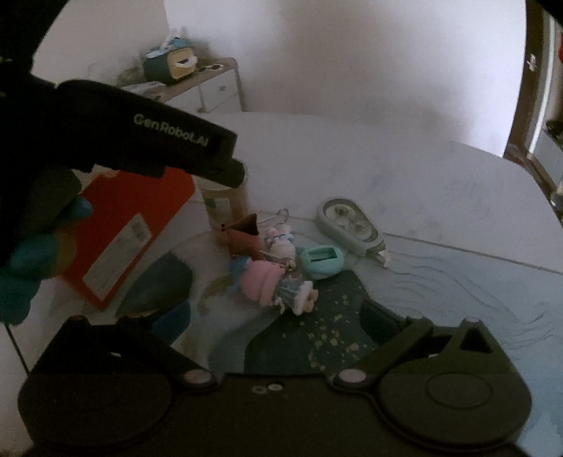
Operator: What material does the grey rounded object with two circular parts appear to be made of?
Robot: It appears to be made of plastic.
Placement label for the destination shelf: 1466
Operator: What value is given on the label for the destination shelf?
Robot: The value given for the destination shelf is 1466.
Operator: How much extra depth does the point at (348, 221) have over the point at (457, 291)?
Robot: 57 millimetres.
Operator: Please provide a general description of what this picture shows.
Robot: The picture shows a black gripper positioned over a patterned tabletop that holds several small objects, with a pale wall and a cabinet in the background.
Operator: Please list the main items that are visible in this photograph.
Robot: A black gripper, a red box, a cylindrical container, a small pink doll-like figure, a teal item, a grey rounded object with two circular parts, and a cabinet in the background are visible.
